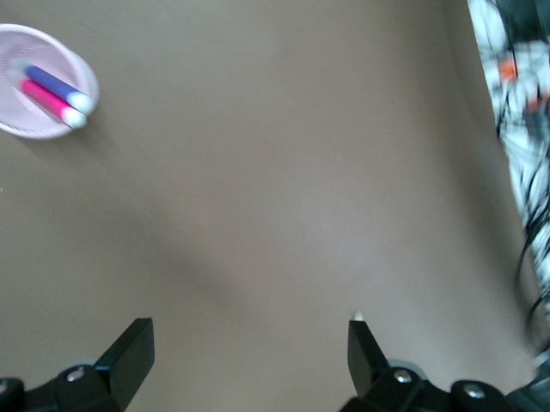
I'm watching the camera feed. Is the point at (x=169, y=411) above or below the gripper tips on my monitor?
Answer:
Below
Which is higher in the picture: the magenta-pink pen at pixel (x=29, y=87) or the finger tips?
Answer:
The magenta-pink pen at pixel (x=29, y=87)
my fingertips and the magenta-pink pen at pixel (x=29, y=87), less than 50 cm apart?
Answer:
Yes
